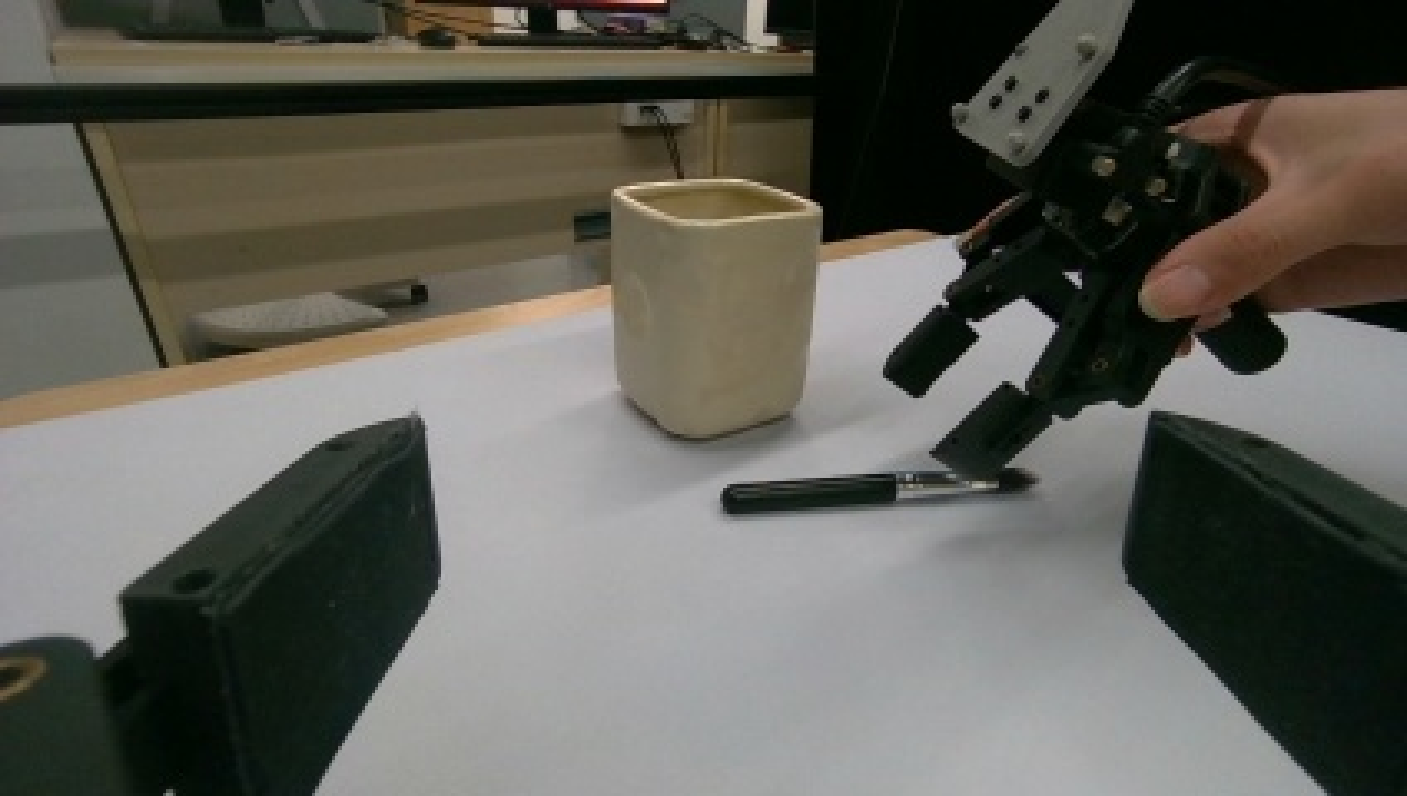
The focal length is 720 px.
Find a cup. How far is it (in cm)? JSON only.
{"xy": [715, 240], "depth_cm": 29.8}
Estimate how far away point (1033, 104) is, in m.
0.245
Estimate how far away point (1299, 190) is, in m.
0.224
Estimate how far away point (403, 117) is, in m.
1.339
